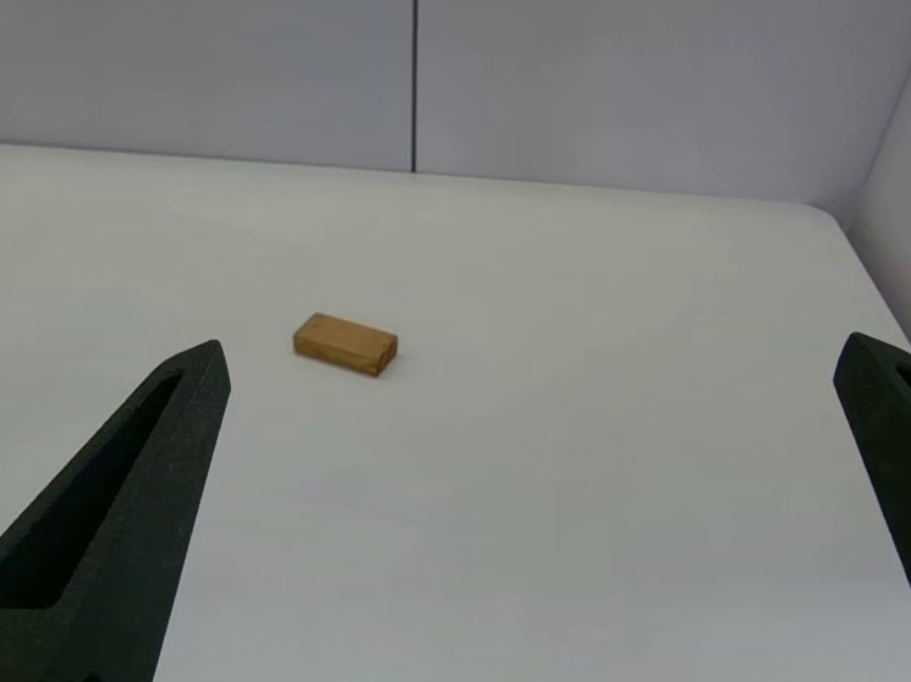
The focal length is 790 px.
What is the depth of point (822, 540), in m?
0.39
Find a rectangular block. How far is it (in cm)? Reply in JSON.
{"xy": [354, 346], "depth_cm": 47.3}
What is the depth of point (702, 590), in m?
0.36
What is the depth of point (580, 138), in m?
0.65
